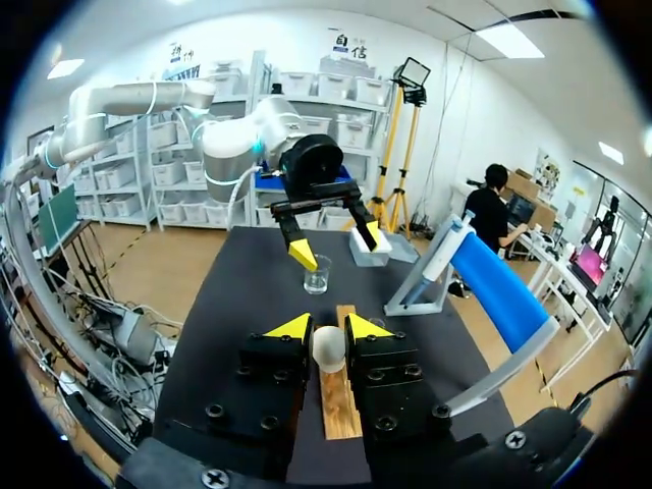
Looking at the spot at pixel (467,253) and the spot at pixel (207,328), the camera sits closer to the spot at pixel (467,253).
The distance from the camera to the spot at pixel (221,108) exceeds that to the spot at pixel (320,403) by one hundred forty-six centimetres.
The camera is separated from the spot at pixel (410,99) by one hundred sixty-seven centimetres.
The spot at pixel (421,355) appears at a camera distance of thirty-nine centimetres.
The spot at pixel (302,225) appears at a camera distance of two hundred twelve centimetres.
